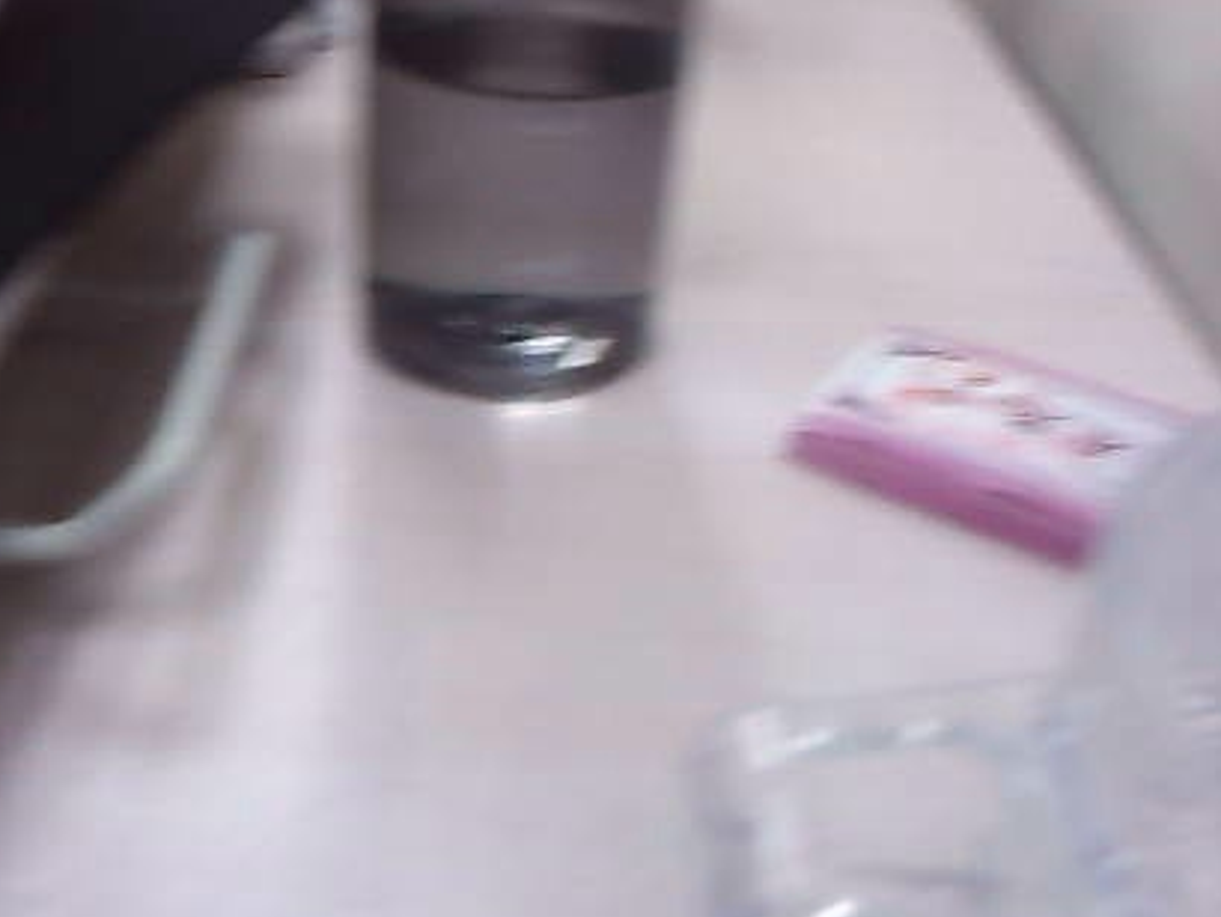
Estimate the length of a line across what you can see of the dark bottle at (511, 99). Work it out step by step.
Physical size: about 6.2 cm
Opposite edges: (368, 99), (678, 101)
Apparent size = sqrt((678 - 368)^2 + (101 - 99)^2) = 310 px
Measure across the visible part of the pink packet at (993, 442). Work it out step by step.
Physical size: about 6.1 cm
Opposite edges: (827, 382), (1118, 488)
Apparent size = sqrt((1118 - 827)^2 + (488 - 382)^2) = 310 px
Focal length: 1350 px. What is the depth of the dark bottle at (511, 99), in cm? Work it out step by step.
Depth = focal length * physical size / apparent size = 1350 * 6.2 / 310 = 27.0 cm
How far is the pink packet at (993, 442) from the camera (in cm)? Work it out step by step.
Depth = focal length * physical size / apparent size = 1350 * 6.1 / 310 = 26.6 cm
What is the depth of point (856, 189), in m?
0.390
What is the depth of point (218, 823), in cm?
19.9
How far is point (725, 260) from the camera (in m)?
0.351
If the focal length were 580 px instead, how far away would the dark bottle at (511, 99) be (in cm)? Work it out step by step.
Depth = focal length * physical size / apparent size = 580 * 6.2 / 310 = 11.6 cm
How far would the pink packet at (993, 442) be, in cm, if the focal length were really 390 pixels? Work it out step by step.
Depth = focal length * physical size / apparent size = 390 * 6.1 / 310 = 7.7 cm
